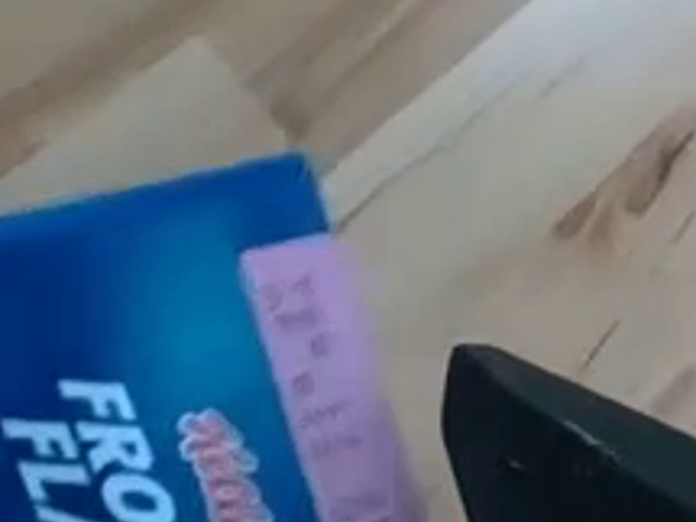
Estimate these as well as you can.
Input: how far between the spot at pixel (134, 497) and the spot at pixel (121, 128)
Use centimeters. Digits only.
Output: 15.1
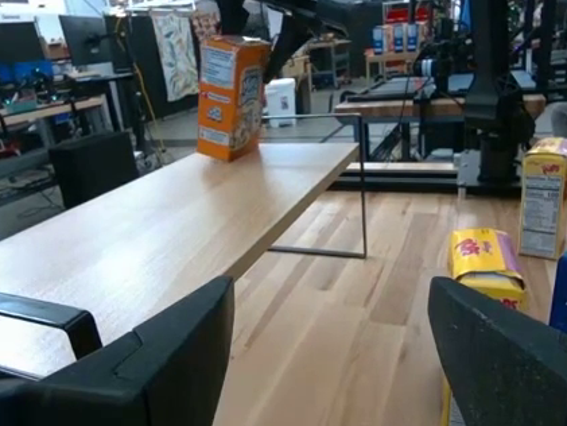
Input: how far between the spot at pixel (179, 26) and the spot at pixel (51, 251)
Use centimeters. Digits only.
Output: 538.8
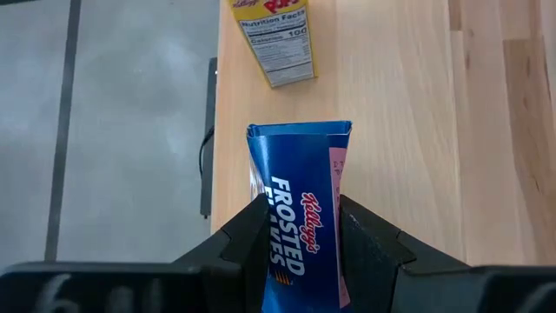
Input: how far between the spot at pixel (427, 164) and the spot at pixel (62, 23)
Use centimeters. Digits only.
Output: 212.6
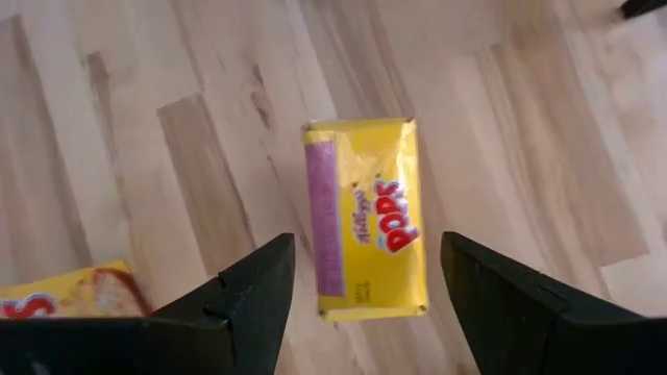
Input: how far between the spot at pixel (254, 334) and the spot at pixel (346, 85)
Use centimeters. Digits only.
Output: 20.7
